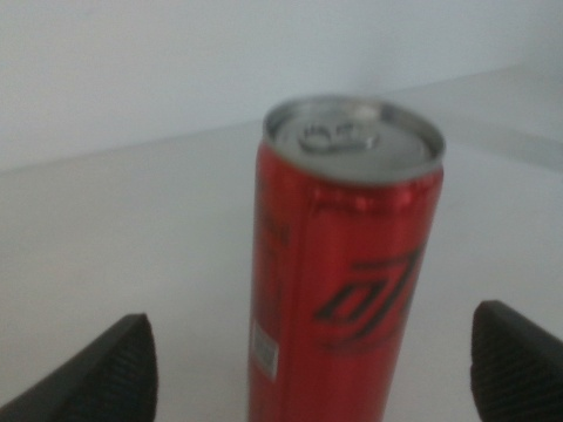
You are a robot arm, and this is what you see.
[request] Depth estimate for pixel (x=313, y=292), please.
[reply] ~18 centimeters
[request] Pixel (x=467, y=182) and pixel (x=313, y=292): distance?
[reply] ~31 centimeters
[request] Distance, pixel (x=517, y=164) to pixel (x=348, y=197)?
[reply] ~37 centimeters
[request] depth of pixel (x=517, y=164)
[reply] ~48 centimeters
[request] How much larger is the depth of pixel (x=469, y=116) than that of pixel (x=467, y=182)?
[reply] ~12 centimeters
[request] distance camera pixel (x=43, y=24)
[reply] ~36 centimeters
